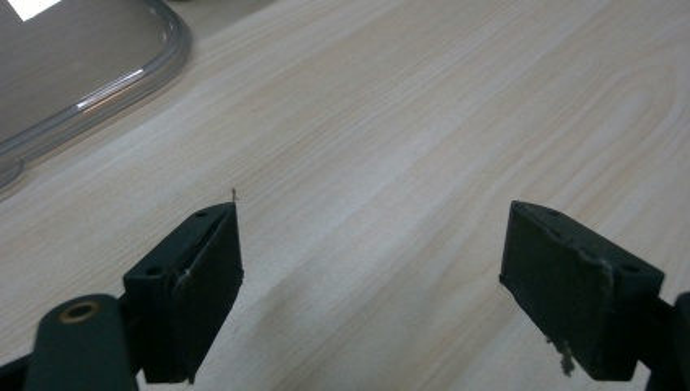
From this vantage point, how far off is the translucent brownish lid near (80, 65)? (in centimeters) 17.6 cm.
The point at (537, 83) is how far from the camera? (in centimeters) 17.4 cm.
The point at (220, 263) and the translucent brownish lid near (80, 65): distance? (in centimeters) 16.1 cm.
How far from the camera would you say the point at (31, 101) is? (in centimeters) 16.5 cm.
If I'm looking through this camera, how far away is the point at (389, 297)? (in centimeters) 12.3 cm.
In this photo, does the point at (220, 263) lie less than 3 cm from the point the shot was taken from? Nope.
